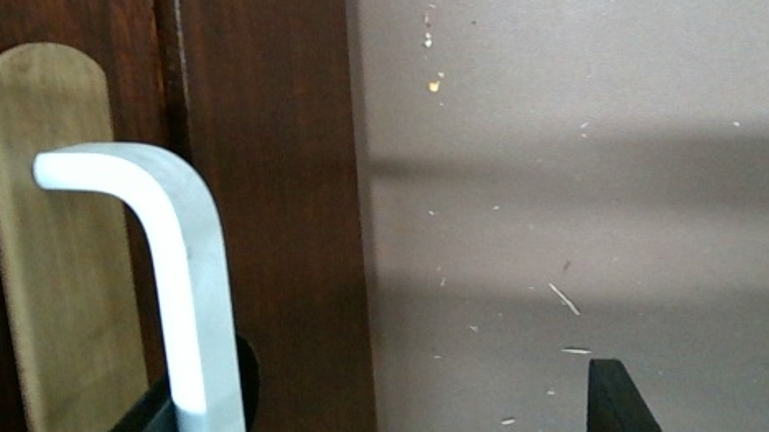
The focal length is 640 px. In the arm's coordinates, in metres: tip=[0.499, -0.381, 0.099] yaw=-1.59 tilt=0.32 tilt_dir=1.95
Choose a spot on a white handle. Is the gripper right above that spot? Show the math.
White handle: at (170, 200)
Where the gripper would land: (492, 230)
Error right in the image ~ -0.028 m
Error up in the image ~ 0.058 m
Image right, in the arm's axes = (cos(yaw), sin(yaw)) = (cos(-1.59), sin(-1.59)) = (-0.019, -1.000)
Image up, in the arm's axes = (-sin(yaw), cos(yaw)) = (1.000, -0.019)
Move = error right * image right + error up * image up = -0.028 * (-0.019, -1.000) + 0.058 * (1.000, -0.019) = (0.059, 0.027) m
Goal = tip + move = (0.499, -0.381) + (0.059, 0.027) = (0.558, -0.354) m
Distance to move = sqrt(0.059**2 + 0.027**2) = 0.065 m
Lined up (within 0.02 m)? 0.065 >= 0.02, so no
